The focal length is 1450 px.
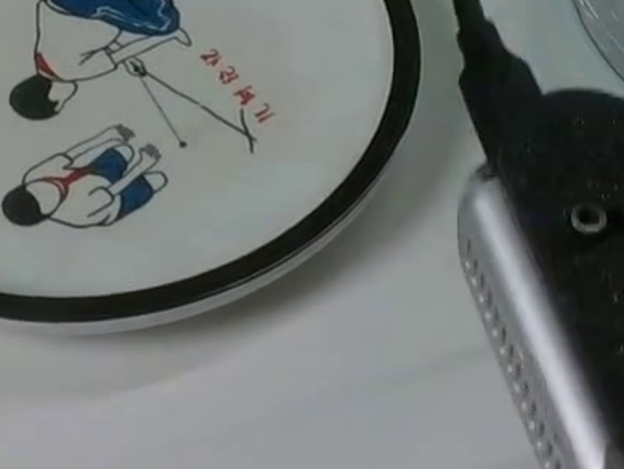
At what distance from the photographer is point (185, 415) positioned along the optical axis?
0.367 meters

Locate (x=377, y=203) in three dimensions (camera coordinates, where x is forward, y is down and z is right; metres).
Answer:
(0.409, -0.009, 0.018)

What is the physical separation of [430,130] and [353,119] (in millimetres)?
27

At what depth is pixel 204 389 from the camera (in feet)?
1.220

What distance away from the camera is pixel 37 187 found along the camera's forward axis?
402 mm

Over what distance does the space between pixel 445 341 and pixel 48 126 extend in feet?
0.428

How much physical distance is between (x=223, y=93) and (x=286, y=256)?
7.6cm

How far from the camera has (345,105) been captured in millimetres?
414

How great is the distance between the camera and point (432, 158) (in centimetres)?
41.8

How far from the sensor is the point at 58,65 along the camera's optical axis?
430 millimetres

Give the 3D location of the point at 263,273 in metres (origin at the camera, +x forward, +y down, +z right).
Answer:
(0.366, 0.010, -0.012)

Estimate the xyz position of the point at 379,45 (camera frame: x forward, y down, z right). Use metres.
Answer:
(0.419, -0.055, 0.019)

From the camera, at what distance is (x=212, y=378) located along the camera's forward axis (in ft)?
1.226

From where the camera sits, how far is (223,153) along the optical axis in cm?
41.0

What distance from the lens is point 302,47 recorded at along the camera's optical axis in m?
0.432
